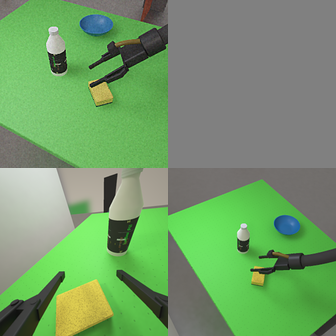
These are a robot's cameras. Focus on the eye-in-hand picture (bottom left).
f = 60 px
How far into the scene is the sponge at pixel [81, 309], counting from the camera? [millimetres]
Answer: 104
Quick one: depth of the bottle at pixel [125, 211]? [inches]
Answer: 4.7
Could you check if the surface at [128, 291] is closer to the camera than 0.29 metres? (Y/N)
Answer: Y
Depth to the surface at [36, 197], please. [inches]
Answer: 17.0
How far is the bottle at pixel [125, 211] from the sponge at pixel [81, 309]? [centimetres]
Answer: 19.0
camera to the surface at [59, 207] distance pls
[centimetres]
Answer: 59.0
